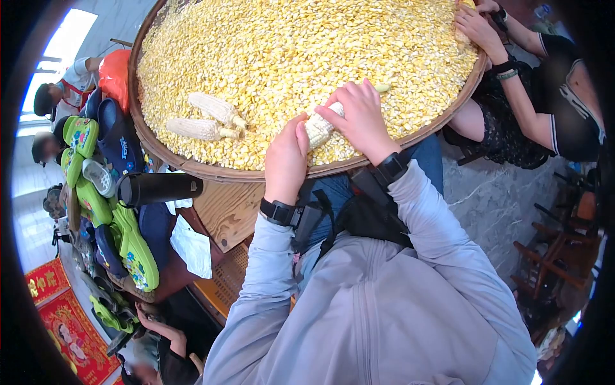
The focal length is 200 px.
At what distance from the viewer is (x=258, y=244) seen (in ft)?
1.034

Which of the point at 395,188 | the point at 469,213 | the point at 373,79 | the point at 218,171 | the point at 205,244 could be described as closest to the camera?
the point at 395,188

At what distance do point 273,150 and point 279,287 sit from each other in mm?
236

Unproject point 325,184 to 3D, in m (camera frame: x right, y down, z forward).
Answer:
(0.030, -0.010, 0.446)

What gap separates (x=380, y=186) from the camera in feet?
0.978

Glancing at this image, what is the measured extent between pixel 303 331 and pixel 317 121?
0.311m

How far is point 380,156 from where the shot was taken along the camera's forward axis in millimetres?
282

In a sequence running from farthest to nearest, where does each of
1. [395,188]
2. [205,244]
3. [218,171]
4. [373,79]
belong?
[205,244] > [218,171] > [373,79] > [395,188]

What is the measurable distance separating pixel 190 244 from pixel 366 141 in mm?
566

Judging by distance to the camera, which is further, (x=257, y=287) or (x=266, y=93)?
(x=266, y=93)

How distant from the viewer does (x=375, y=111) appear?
0.952ft

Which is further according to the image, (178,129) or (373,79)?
(178,129)

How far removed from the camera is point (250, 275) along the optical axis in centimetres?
32.4

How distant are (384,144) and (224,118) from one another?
0.301 meters

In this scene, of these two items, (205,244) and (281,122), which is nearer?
(281,122)

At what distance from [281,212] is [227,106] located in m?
0.244

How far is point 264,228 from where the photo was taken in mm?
311

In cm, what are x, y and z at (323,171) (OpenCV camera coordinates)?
(2.0, -3.1, 34.1)

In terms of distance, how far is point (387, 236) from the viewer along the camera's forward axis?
0.369 metres

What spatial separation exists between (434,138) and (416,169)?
315mm

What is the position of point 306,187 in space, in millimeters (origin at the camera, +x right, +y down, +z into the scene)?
(-14, -5, 451)

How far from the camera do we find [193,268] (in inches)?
20.02

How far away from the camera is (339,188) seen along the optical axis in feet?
1.516
